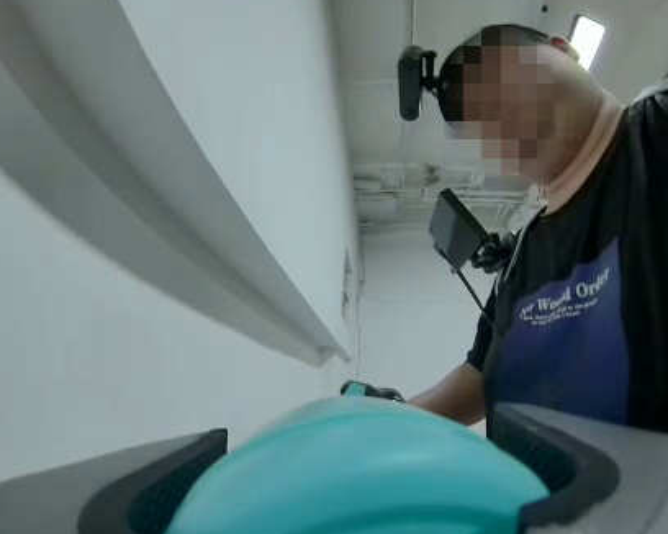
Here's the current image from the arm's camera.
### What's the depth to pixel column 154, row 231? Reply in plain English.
It's about 0.42 meters away.

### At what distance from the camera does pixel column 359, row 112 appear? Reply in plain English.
It's 1.74 meters away.

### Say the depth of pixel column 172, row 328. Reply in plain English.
Its depth is about 0.45 meters.

